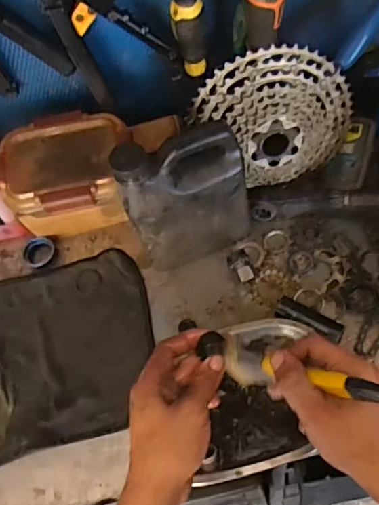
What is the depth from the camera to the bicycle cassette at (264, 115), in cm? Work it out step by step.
Opposite edges: (245, 181), (349, 86)
Physical span parallel to the image plane ≈ 16.0 cm
Span in pixels = √((349 − 245)² + (181 − 86)²) = 141 px
Focal length ≈ 530 px
Distance from the camera = focal length × physical span ÷ span in pixels = 530 × 16.0 ÷ 141 = 60.1 cm
